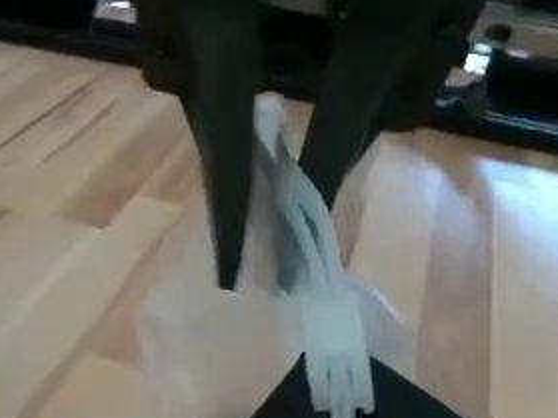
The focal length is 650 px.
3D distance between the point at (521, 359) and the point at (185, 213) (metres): 0.252
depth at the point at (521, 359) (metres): 0.389
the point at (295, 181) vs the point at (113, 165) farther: point at (113, 165)
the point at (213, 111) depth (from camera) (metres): 0.145
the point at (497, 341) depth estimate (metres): 0.401
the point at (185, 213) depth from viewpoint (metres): 0.482
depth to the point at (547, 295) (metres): 0.446
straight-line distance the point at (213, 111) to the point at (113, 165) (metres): 0.404
